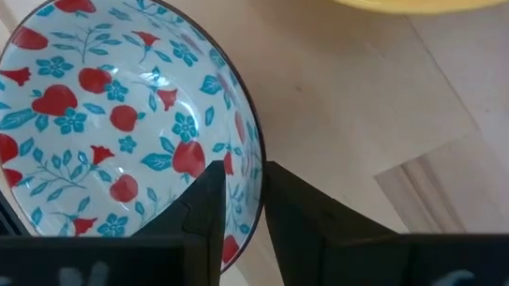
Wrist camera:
If I nudge the gripper to the left, will it move toward the top floral bowl at (122, 104)?
(a) Yes
(b) No
-> a
After the gripper moves 6.9 centimeters in its pointing direction, are the fingertips short of the point level with the top floral bowl at (122, 104)?
(a) No
(b) Yes
-> a
